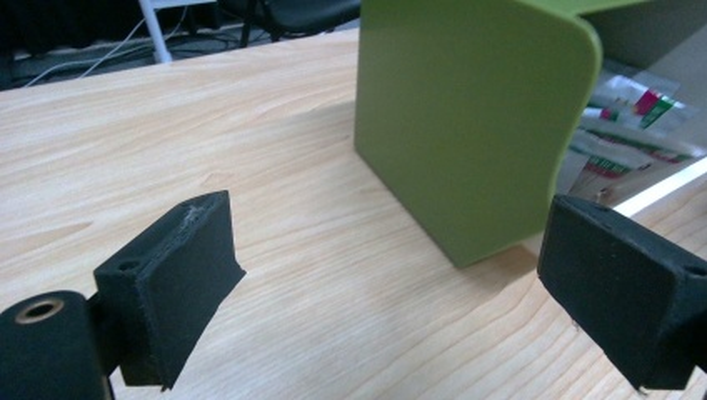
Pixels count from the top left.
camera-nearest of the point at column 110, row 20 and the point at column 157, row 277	The point at column 157, row 277.
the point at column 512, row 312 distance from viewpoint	18 cm.
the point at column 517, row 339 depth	17 cm.
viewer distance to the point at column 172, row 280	7 cm.
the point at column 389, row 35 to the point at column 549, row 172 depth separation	6 cm.
